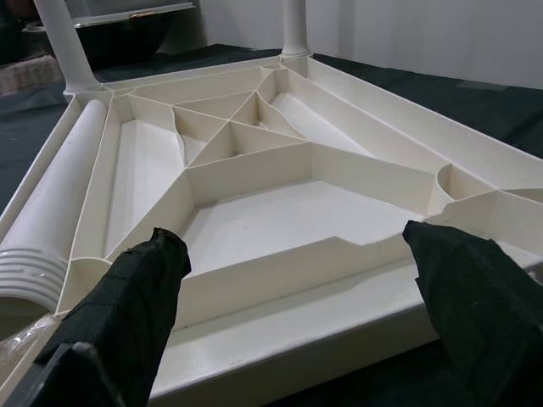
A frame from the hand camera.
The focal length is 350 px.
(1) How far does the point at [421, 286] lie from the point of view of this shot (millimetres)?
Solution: 95 mm
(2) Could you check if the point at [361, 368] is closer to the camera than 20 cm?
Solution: yes
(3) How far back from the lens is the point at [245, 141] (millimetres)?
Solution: 310 mm
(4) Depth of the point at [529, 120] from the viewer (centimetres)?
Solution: 36.7 cm
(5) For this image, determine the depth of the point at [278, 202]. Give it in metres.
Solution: 0.259 m
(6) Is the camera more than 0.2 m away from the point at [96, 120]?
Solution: yes
